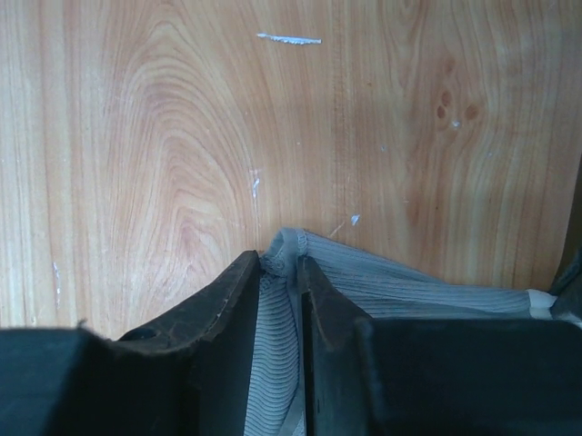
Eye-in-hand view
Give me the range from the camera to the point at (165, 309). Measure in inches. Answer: 6.2
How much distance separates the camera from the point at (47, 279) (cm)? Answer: 15.6
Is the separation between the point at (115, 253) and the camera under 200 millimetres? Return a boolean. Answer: True
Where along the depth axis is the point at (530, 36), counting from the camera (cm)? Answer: 14.0
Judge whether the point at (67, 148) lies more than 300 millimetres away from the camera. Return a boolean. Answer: False
